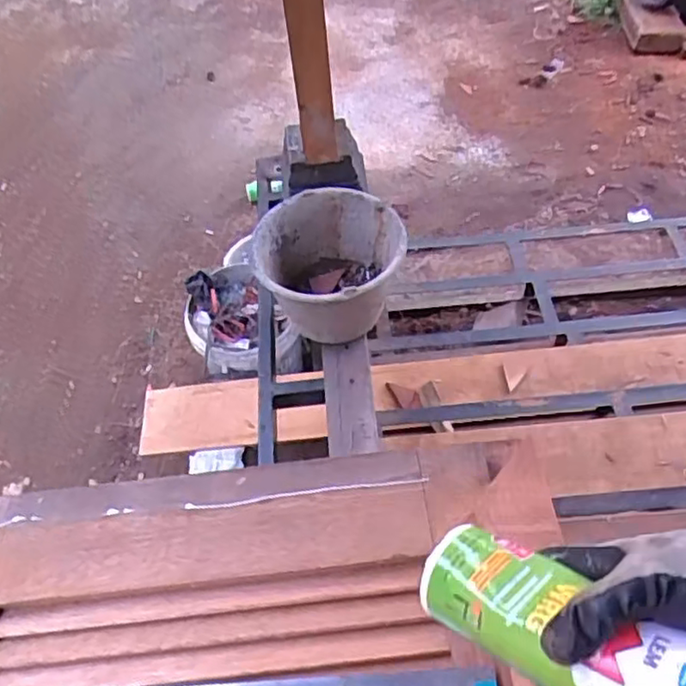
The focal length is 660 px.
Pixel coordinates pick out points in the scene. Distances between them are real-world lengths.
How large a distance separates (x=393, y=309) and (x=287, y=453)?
652 mm

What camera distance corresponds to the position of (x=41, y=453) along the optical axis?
70.44 inches

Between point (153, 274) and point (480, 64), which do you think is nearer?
point (153, 274)

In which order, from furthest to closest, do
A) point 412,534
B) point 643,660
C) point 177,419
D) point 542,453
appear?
point 177,419 → point 542,453 → point 412,534 → point 643,660

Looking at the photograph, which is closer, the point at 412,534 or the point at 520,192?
the point at 412,534

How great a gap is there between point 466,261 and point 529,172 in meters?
0.548

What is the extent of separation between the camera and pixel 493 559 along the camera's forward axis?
1.369 ft

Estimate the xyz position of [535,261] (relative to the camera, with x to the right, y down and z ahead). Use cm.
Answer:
(63.7, -26.8, 217.7)

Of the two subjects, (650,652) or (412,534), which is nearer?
(650,652)

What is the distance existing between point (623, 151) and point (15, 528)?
98.12 inches

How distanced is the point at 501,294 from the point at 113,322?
1.200 metres

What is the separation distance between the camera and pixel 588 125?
256.0 centimetres

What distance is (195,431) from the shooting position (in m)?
1.554

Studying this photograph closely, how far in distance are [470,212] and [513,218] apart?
0.160 metres

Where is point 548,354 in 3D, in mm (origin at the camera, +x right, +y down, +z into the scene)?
(519, 29, 1671)

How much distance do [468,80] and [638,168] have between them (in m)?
0.726

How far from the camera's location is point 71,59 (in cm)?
226.9

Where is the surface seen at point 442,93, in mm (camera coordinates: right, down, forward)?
(367, -924, 2441)

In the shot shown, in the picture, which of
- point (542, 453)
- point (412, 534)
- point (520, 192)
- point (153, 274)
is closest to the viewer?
point (412, 534)

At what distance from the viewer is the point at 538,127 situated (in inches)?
97.90

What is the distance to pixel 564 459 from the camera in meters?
1.403

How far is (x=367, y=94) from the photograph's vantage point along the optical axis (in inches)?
91.96

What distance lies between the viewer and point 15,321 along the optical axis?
2.003 m
